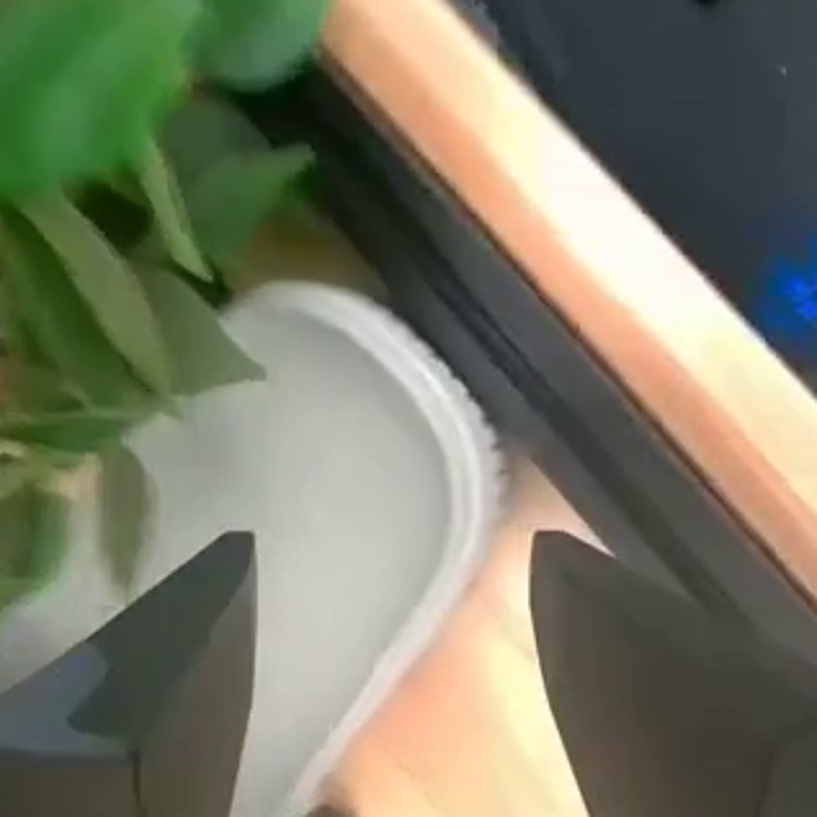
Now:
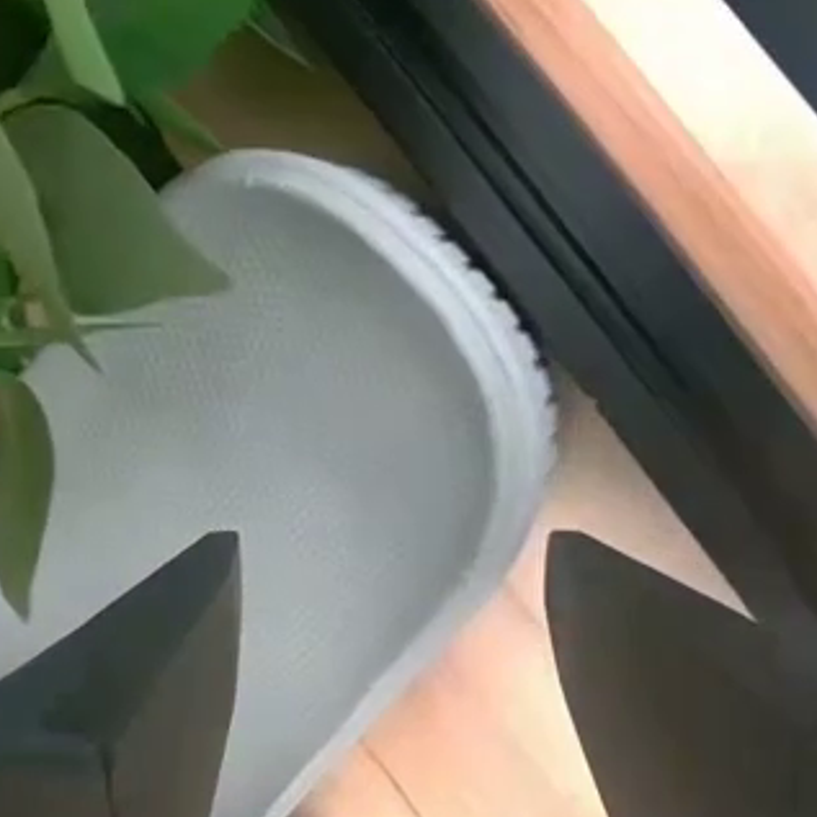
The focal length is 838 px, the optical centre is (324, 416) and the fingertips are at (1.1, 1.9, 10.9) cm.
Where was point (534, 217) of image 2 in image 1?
[483, 328]
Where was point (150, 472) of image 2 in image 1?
[217, 505]
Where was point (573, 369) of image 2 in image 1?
[514, 430]
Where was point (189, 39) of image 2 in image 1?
[238, 222]
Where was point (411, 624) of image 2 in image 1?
[398, 620]
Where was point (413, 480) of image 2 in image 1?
[399, 510]
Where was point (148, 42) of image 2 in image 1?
[213, 227]
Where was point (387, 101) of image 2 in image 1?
[372, 247]
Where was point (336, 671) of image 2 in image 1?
[342, 659]
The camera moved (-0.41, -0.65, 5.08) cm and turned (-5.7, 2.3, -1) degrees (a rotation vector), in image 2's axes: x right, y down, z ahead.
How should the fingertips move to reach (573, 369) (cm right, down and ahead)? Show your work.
Match in image 1: (514, 430)
Lens distortion: small
Without the rotation = (514, 430) rotated by (5.7, -2.3, 1) degrees = (480, 350)
Parallax in x = 480 − 573 = -93 px
Pixels from centre = 480 − 324 = 156 px
Depth = (focal length × move right − pixels from centre × move ahead) / parallax = (838 × (-0.41) − 156 × 5.08) / (-93) = (-343.58 − 792.48) / (-93) = -1136.06 / (-93) = 12.2 cm
Right of the camera = (x − centre x) × depth / focal length = (573 − 324) × 12.2 / 838 = 3.6 cm
Down from the camera = (y − centre y) × depth / focal length = (369 − 416) × 12.2 / 838 = -0.7 cm
From the fingertips = (right, down, depth) − fingertips = (3.6, -0.7, 12.2) − (1.1, 1.9, 10.9) = (2.5, -2.6, 1.3) cm
Would the fingertips close on that exact spot? no
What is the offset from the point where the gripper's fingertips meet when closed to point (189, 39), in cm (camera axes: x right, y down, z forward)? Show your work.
Match in image 1: (238, 222)
Lens distortion: small
Without the rotation = (238, 222) rotated by (5.7, -2.3, 1) degrees = (205, 129)
Parallax in y = 129 − 39 = 90 px
Pixels from centre = 129 − 416 = -287 px
Depth = (focal length × move down − pixels from centre × move ahead) / parallax = (838 × (-0.65) − (-287) × 5.08) / 90 = (-544.7 − (-1457.96)) / 90 = 913.26 / 90 = 10.1 cm
Right of the camera = (x − centre x) × depth / focal length = (189 − 324) × 10.1 / 838 = -1.6 cm
Down from the camera = (y − centre y) × depth / focal length = (39 − 416) × 10.1 / 838 = -4.5 cm
From the fingertips = (right, down, depth) − fingertips = (-1.6, -4.5, 10.1) − (1.1, 1.9, 10.9) = (-2.7, -6.4, -0.8) cm
Would the fingertips close on that exact spot? no
